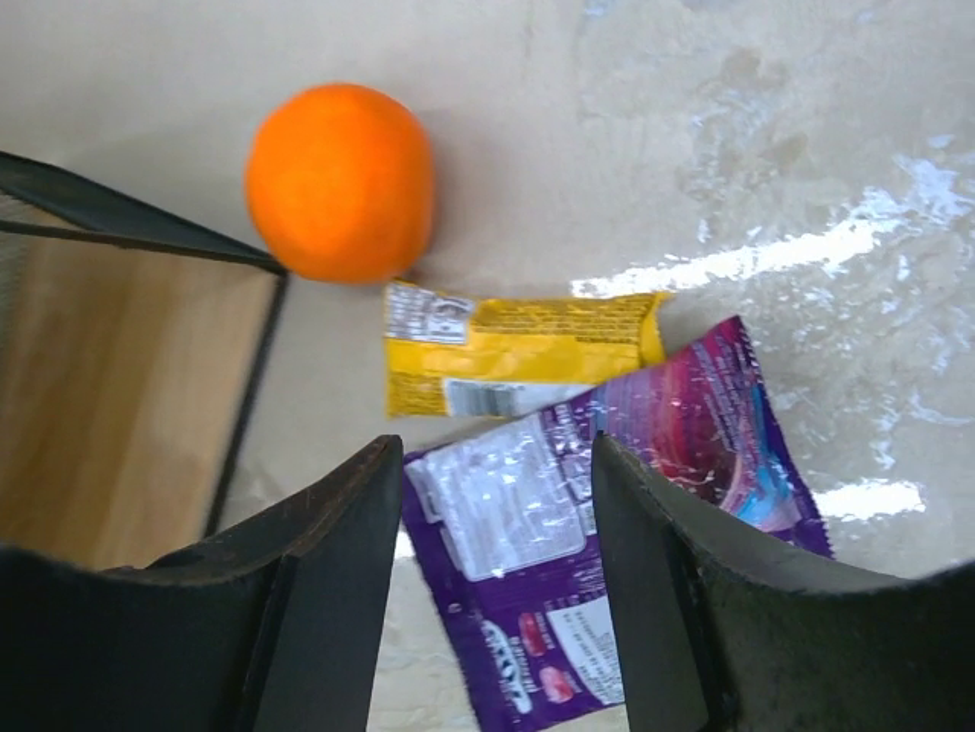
With y pointing up, when moving the mouse from the yellow packet at (465, 357) to the orange at (340, 168), is the vertical offset negative or positive? Format: JSON
=> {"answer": "positive"}
If a banner gradually covered the image from the bottom up, which of the yellow packet at (465, 357) or the orange at (340, 168) would be hidden first? Format: JSON
=> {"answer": "the yellow packet"}
